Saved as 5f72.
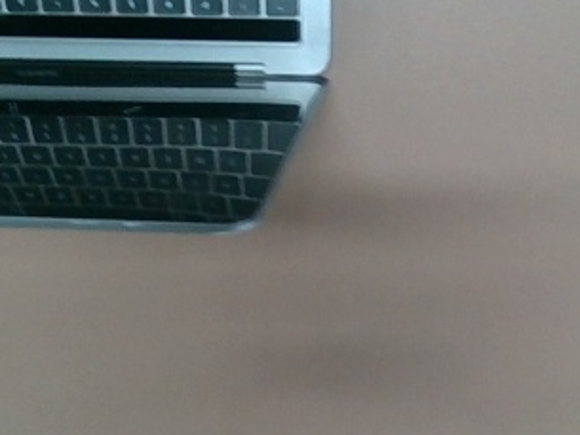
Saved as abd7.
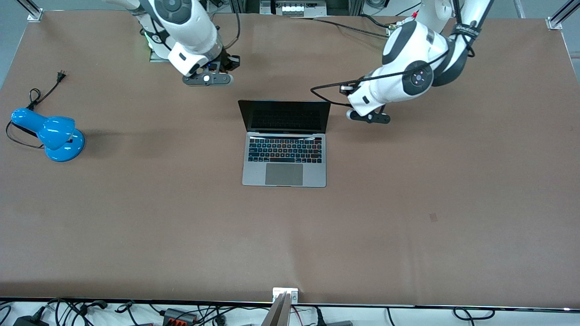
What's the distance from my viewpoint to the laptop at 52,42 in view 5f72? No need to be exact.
Roughly 41 cm
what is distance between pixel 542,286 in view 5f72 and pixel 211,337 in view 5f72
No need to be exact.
Roughly 20 cm
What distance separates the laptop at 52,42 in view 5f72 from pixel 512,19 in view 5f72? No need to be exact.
Roughly 23 cm
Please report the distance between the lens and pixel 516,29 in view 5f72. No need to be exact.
Roughly 38 cm
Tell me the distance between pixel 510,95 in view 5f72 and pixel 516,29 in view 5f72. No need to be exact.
Roughly 3 cm
